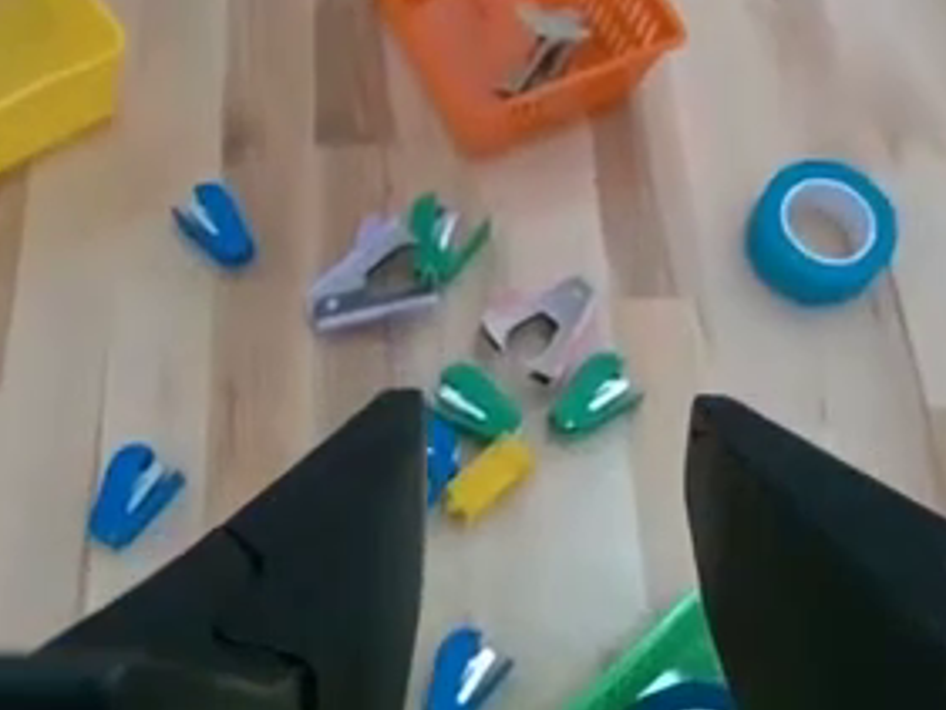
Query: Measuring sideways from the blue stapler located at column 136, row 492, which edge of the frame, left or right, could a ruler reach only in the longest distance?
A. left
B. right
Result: B.
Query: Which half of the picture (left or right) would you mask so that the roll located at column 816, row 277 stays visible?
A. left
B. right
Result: A.
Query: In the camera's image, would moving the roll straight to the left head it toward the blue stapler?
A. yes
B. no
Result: A.
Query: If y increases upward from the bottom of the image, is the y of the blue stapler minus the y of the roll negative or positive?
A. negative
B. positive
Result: A.
